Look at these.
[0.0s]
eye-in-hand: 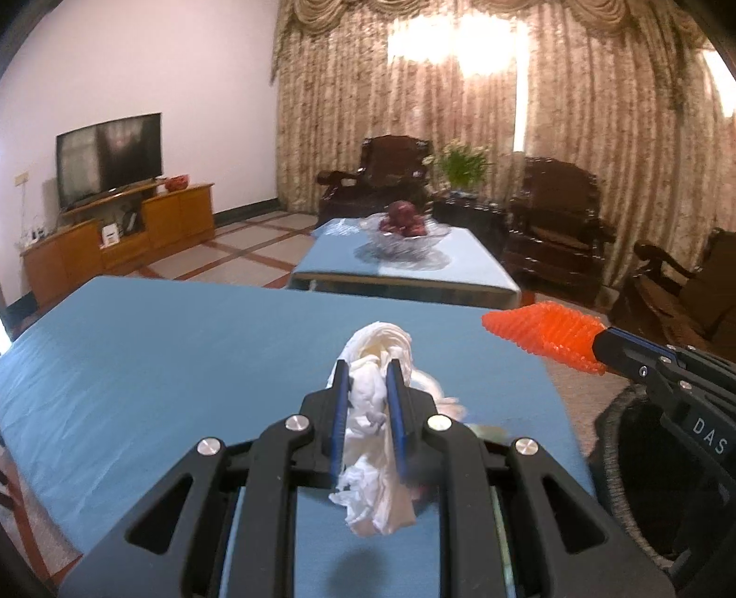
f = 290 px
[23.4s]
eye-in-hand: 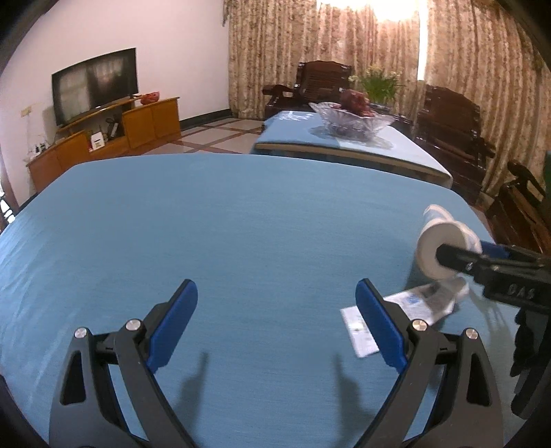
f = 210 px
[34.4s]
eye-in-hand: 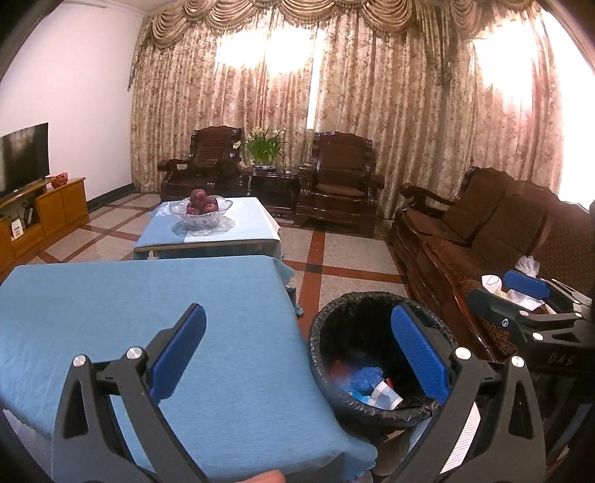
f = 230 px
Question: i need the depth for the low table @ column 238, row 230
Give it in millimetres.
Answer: 889 millimetres

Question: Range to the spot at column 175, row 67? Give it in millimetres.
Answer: 2302 millimetres

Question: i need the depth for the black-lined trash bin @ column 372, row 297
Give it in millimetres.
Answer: 530 millimetres

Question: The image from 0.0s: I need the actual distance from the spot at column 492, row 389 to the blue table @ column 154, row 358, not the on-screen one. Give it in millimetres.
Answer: 531 millimetres

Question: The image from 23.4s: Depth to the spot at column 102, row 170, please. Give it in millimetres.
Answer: 425 millimetres

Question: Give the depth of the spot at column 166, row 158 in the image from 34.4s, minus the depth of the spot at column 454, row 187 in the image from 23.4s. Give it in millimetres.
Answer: 1502 millimetres

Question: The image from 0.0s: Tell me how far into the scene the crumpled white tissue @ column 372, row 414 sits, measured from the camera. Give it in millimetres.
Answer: 104 millimetres

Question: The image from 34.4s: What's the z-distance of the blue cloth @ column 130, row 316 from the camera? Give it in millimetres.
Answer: 412 millimetres

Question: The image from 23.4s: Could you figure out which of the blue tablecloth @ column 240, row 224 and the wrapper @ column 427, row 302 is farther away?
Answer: the blue tablecloth

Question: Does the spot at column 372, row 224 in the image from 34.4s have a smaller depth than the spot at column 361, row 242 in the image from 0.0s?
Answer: no

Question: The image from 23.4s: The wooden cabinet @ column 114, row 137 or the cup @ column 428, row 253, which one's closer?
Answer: the cup

